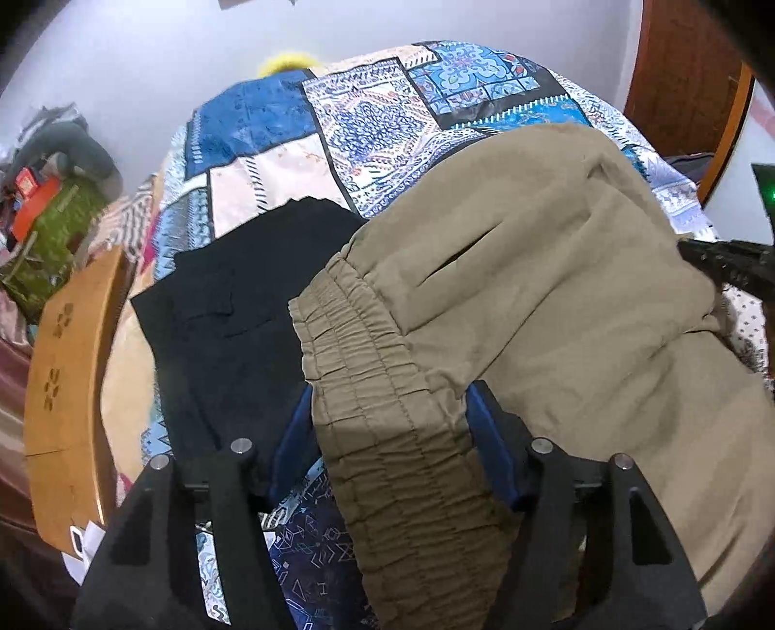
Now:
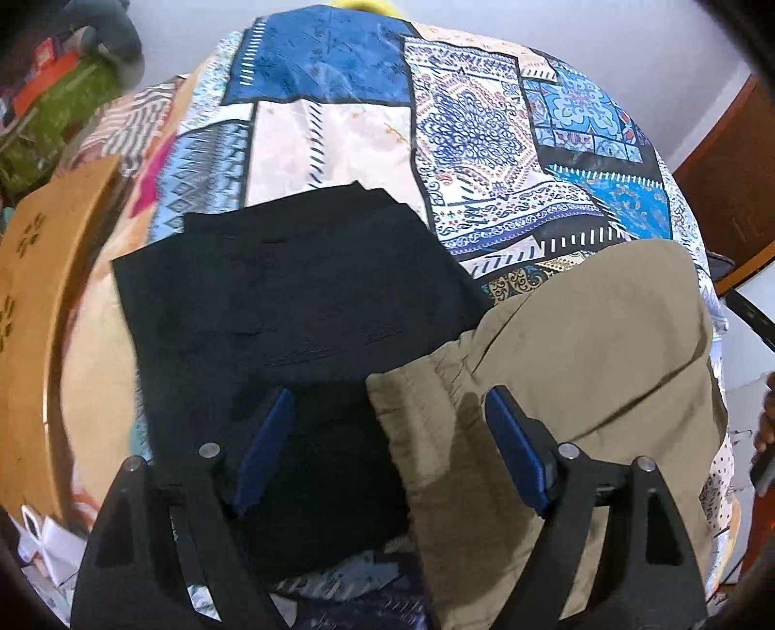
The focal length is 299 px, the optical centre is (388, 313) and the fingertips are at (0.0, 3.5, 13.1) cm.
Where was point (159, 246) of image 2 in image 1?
[162, 282]
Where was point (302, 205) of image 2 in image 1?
[254, 224]
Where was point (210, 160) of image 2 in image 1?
[185, 218]
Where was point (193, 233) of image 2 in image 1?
[183, 265]
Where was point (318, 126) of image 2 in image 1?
[255, 172]
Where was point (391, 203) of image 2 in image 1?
[315, 202]
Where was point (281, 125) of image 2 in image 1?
[229, 180]
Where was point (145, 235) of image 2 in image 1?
[151, 279]
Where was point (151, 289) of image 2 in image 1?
[160, 309]
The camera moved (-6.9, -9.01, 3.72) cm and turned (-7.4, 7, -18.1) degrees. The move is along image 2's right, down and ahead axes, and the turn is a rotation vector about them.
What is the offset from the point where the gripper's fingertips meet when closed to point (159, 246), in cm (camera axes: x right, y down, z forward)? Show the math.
In image 1: (162, 282)
Lens distortion: too large to triangulate
Depth by eye ≈ 16.9 cm
Right of the camera ≈ -17.0 cm
Down from the camera ≈ -4.9 cm
From the fingertips = (right, down, depth) - fingertips = (-17.0, -4.9, 16.9) - (0.0, 3.5, 13.1) = (-17.0, -8.4, 3.8) cm
Would the fingertips close on that exact spot? no
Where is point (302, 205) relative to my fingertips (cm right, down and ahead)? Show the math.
In image 1: (254, 224)
Lens distortion: too large to triangulate
Depth by eye ≈ 21.8 cm
Right of the camera ≈ -6.8 cm
Down from the camera ≈ -8.5 cm
From the fingertips = (right, down, depth) - fingertips = (-6.8, -8.5, 21.8) - (0.0, 3.5, 13.1) = (-6.8, -12.0, 8.7) cm
Would the fingertips close on that exact spot? no
